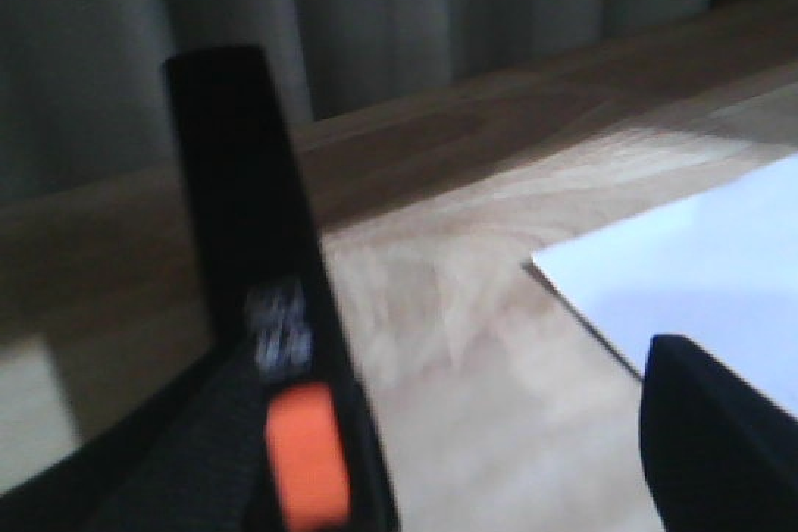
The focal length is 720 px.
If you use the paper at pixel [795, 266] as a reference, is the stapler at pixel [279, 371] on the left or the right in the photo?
Left
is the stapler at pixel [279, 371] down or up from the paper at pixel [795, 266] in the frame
Down
